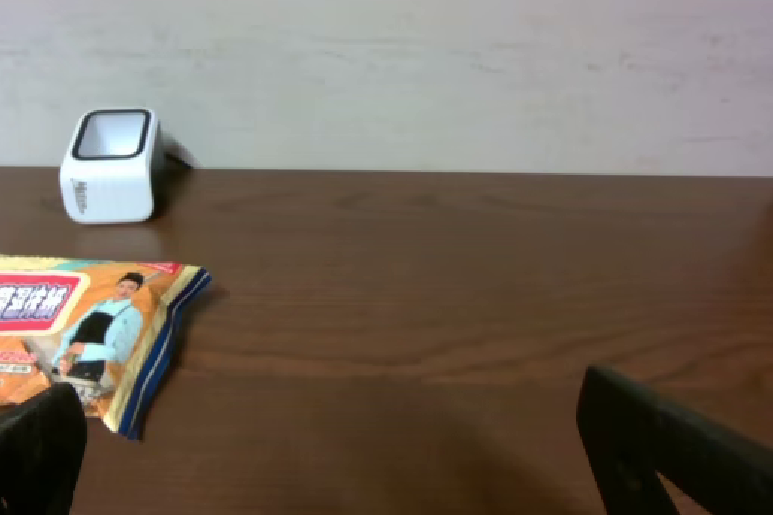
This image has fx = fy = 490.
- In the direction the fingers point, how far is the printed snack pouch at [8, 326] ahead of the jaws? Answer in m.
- Approx. 0.184m.
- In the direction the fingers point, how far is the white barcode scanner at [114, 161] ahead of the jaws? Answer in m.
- Approx. 0.385m.
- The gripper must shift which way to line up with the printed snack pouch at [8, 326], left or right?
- Left.
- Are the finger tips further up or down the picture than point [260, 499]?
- Up.
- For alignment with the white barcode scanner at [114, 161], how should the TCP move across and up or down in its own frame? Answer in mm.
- Left: 203mm and down: 50mm.
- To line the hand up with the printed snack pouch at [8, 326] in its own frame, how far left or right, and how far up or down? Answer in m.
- Left: 0.201m and down: 0.104m.
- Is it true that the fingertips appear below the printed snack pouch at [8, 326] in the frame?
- Yes.
